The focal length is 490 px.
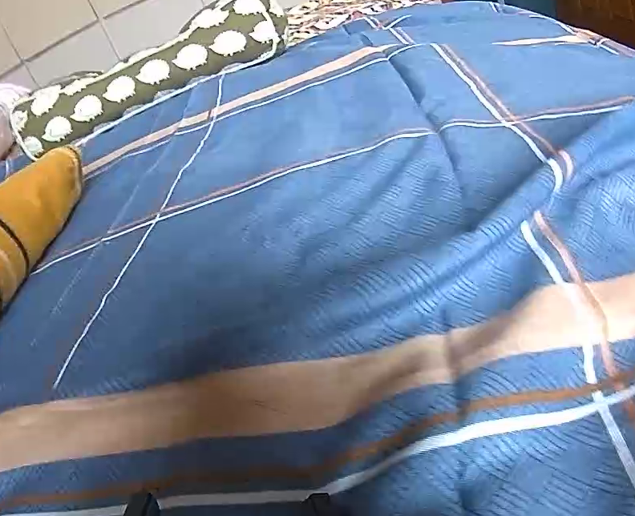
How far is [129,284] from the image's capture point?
0.780 ft

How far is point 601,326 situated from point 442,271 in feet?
0.189

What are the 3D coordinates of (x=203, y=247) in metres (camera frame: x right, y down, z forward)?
(-0.057, -0.006, 0.245)

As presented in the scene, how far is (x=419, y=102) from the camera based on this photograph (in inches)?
13.37

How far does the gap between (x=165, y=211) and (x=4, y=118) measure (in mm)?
985

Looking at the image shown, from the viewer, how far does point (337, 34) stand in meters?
0.653

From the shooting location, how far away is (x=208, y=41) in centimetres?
60.8

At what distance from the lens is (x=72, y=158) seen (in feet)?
1.269

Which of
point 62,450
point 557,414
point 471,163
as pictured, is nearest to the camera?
point 557,414

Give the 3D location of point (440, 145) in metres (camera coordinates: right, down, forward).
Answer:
(0.067, -0.063, 0.259)

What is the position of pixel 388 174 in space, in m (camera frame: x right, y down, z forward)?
(0.036, -0.043, 0.249)

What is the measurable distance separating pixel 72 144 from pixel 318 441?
0.637 m

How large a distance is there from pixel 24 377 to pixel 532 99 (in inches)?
13.27

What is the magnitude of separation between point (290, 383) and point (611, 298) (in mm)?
111

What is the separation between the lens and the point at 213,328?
18.7 centimetres

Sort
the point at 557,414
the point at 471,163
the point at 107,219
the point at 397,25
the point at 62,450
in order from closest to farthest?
the point at 557,414, the point at 62,450, the point at 471,163, the point at 107,219, the point at 397,25

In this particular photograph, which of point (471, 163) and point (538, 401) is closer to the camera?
point (538, 401)

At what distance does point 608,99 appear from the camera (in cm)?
26.9

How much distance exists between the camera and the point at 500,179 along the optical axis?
0.697ft

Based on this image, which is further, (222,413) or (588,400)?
(222,413)

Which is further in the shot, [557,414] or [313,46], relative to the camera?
[313,46]

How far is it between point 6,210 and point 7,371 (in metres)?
0.140

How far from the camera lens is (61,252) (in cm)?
31.3
